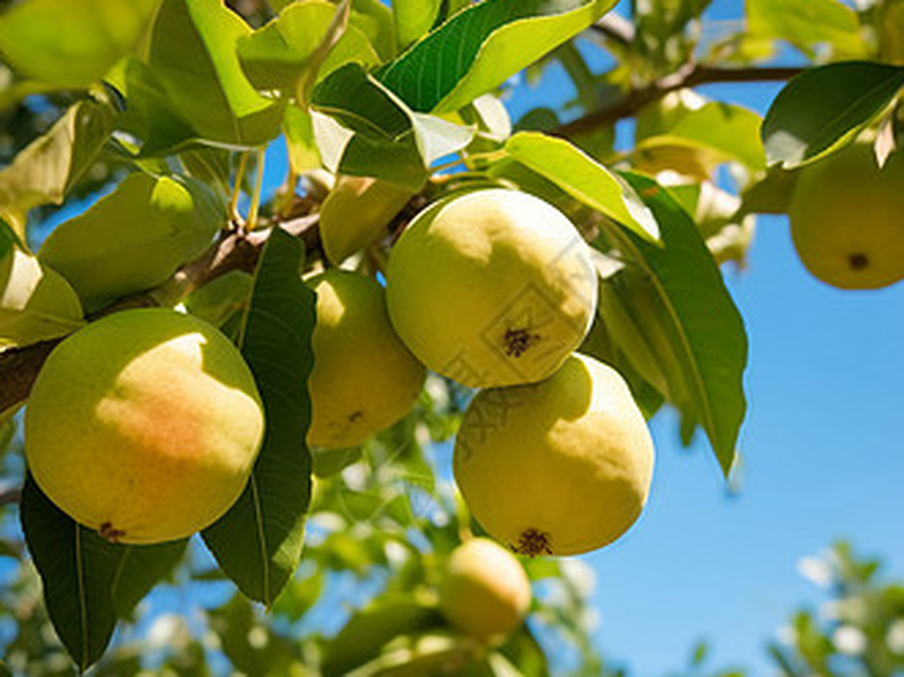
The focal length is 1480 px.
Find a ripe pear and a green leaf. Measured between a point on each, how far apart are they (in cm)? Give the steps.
Ripe pear: pixel (143, 424), depth ≈ 41.3 cm
Green leaf: pixel (285, 446), depth ≈ 47.0 cm
Gap across the image ≈ 3.3 cm
Depth gap = 47.0 - 41.3 = 5.7 cm
Distance = sqrt(gap across the image^2 + depth gap^2) = sqrt(3.3^2 + 5.7^2) = 6.6 cm
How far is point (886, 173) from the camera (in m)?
0.625
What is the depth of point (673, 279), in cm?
53.7
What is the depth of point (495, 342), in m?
0.450
